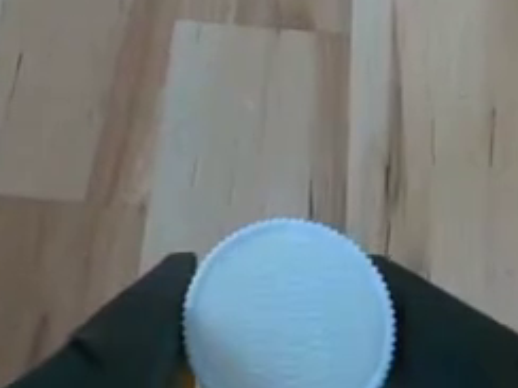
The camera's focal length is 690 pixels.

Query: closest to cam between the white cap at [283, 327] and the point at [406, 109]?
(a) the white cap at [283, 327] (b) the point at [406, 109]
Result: (a) the white cap at [283, 327]
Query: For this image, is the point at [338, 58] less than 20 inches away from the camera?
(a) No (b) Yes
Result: (b) Yes
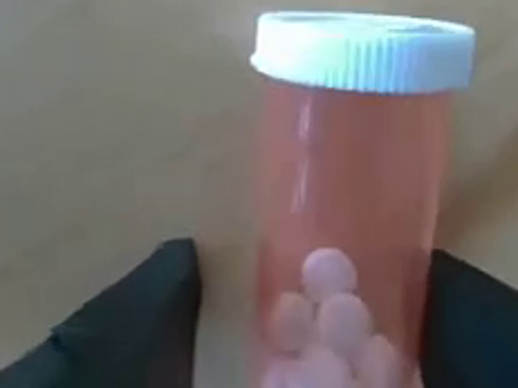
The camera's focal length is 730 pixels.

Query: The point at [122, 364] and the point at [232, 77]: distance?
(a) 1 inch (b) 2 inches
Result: (b) 2 inches
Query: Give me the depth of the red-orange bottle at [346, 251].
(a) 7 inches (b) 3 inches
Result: (b) 3 inches
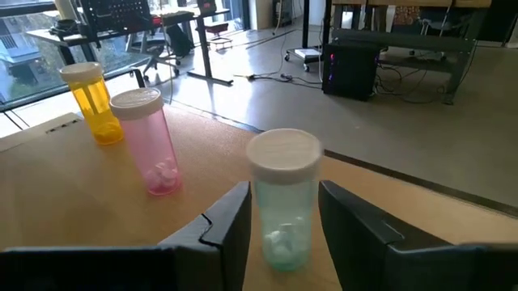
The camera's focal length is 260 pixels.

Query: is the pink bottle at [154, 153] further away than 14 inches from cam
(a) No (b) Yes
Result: (a) No
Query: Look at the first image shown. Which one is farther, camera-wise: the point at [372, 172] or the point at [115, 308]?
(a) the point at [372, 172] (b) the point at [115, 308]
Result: (a) the point at [372, 172]
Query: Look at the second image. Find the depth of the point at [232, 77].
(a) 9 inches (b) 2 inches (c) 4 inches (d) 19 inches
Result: (c) 4 inches
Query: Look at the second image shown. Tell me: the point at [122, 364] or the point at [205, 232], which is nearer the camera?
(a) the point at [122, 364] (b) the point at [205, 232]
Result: (a) the point at [122, 364]
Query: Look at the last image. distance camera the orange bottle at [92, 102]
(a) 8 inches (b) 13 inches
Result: (a) 8 inches
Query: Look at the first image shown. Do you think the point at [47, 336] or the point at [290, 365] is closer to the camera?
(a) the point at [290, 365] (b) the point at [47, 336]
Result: (a) the point at [290, 365]
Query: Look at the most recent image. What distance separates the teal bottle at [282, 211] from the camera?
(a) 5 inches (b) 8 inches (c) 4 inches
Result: (c) 4 inches
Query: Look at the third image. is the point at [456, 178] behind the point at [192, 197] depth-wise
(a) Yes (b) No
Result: (a) Yes
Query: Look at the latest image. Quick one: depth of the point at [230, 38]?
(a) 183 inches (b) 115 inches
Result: (a) 183 inches
